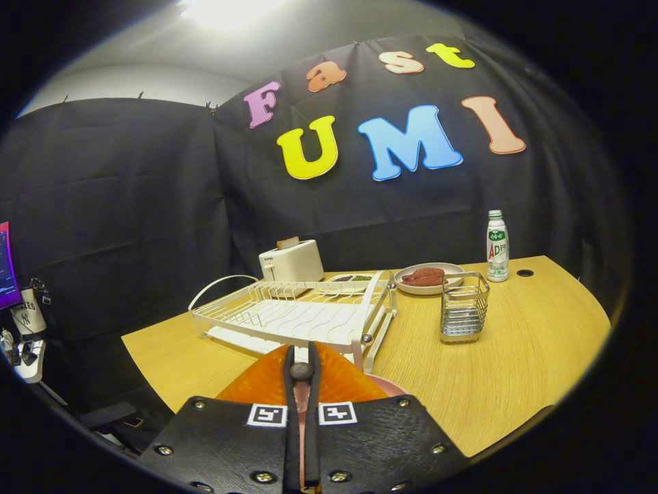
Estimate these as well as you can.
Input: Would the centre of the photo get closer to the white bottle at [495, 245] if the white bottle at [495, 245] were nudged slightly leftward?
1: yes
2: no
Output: 1
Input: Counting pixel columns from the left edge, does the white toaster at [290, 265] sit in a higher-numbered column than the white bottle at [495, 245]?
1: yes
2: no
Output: 2
